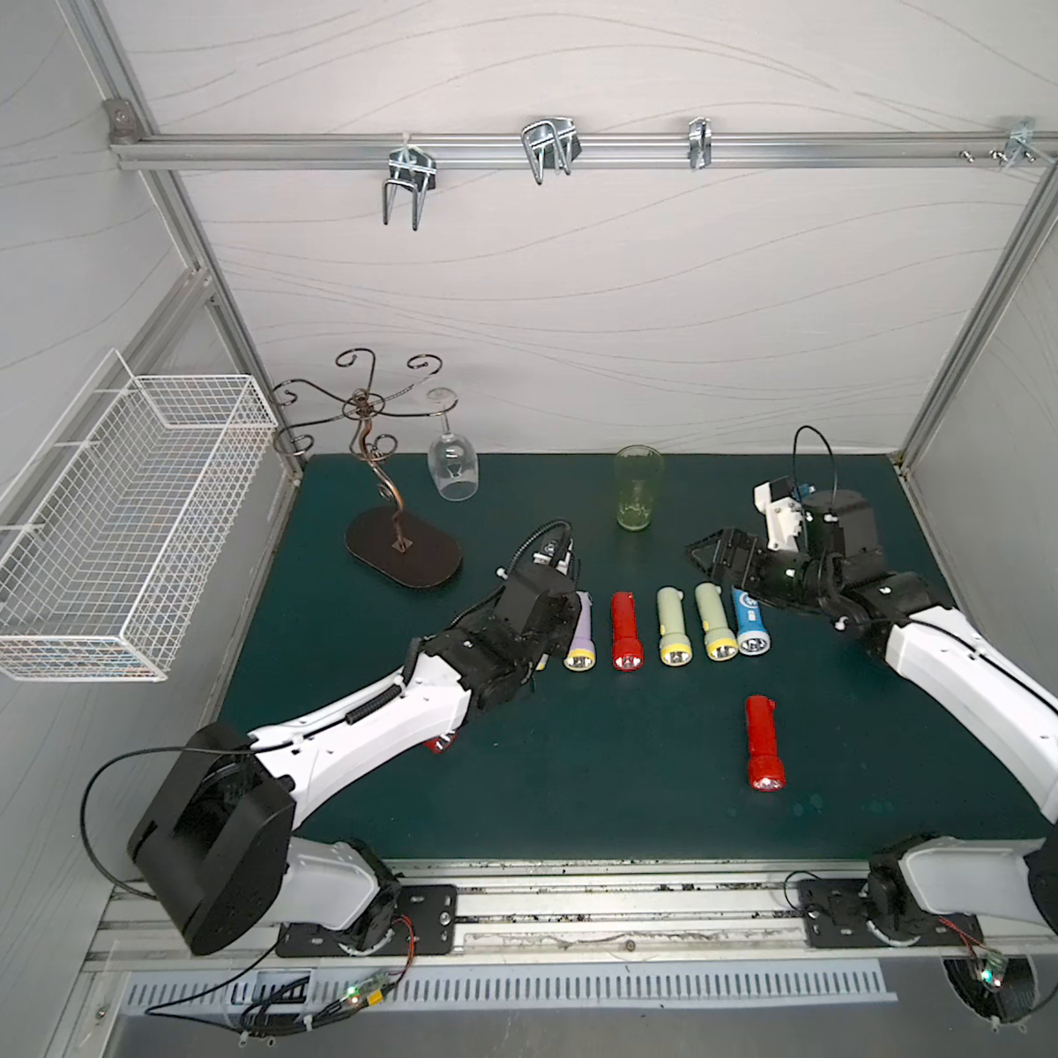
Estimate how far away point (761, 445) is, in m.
1.25
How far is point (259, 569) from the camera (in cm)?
114.1
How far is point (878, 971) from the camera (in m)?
0.72
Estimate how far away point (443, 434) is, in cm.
89.5
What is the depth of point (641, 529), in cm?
113.4
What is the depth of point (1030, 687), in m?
0.50
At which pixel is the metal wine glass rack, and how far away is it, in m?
(366, 409), 0.864 m
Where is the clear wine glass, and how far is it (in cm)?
(455, 460), 91.5 cm
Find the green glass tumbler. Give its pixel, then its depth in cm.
(636, 467), 106.0 cm
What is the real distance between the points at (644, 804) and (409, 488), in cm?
55.1
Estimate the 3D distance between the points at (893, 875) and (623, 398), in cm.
82.5
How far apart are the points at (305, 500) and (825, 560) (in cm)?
93.4
